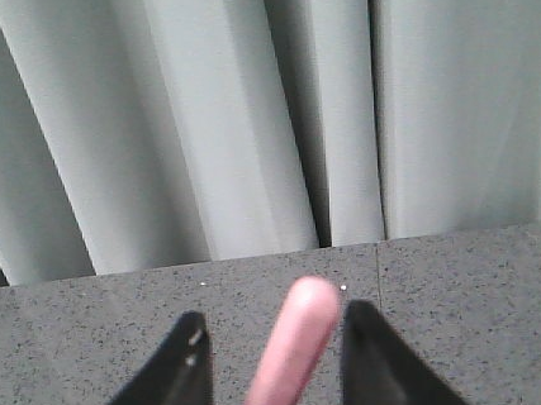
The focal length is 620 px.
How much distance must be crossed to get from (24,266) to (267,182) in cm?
23.2

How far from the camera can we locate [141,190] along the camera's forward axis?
0.497 metres

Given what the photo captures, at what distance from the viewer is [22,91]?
47.8 cm

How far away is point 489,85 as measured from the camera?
1.410ft

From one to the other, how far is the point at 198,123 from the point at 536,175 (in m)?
0.261

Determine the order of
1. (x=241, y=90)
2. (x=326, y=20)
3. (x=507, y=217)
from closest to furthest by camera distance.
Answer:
(x=326, y=20) < (x=241, y=90) < (x=507, y=217)

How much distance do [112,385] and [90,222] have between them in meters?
0.144

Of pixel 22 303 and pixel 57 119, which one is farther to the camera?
pixel 22 303

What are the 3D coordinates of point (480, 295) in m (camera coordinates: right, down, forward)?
(0.133, 0.059, 0.399)

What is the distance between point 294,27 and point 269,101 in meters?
0.054

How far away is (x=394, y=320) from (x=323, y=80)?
16.3 centimetres

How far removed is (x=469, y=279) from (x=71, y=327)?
0.282 m

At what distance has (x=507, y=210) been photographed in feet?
1.599

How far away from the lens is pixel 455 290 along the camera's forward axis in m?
0.407

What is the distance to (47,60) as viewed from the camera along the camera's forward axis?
428mm

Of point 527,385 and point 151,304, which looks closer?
point 527,385

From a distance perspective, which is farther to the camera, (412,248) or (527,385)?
(412,248)

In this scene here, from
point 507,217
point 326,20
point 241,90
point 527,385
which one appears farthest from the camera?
point 507,217

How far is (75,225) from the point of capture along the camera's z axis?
1.778ft

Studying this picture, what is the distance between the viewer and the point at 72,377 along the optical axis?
413 millimetres

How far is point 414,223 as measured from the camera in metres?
0.467

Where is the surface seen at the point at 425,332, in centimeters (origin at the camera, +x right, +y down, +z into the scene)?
(9.4, 7.8, 38.2)

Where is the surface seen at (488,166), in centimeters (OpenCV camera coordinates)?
(16.1, -2.7, 46.1)
